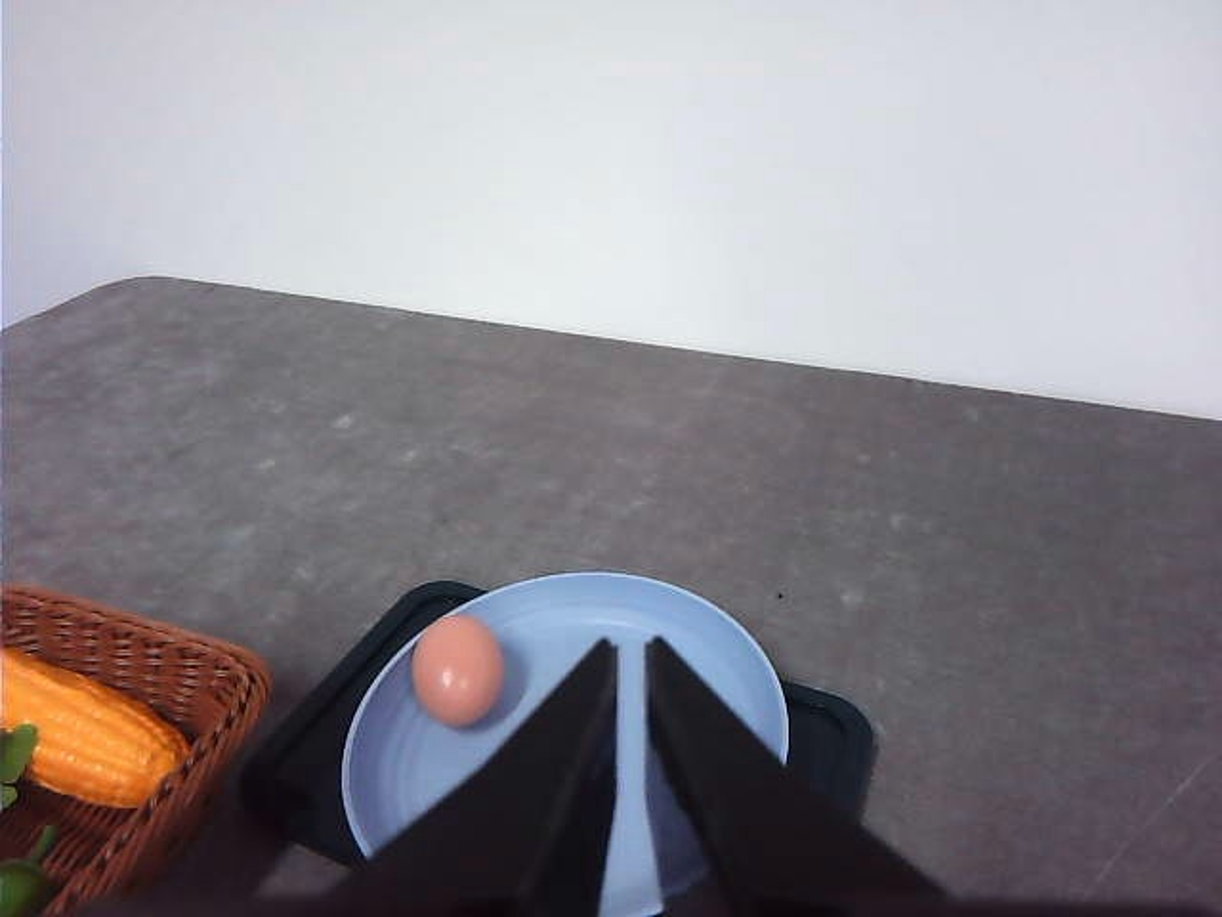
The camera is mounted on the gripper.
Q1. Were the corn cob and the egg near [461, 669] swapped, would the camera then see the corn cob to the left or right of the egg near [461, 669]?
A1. right

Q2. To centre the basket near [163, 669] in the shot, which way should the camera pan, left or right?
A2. left

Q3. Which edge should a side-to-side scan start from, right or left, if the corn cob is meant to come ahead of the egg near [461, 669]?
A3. left

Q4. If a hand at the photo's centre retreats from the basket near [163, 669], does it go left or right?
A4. right

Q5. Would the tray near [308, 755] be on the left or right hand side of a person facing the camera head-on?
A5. right

